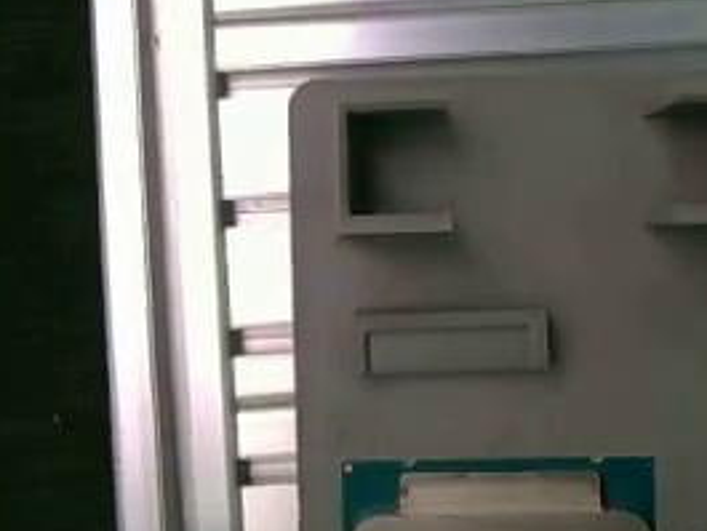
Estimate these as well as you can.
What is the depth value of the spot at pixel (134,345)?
0.333 m.
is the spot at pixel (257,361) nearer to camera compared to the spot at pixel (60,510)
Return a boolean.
True
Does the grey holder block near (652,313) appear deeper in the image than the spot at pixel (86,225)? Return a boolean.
False
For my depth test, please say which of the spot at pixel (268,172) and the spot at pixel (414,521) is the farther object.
The spot at pixel (268,172).
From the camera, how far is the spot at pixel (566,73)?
0.319 m.
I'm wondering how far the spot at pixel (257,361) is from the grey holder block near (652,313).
0.122 m.
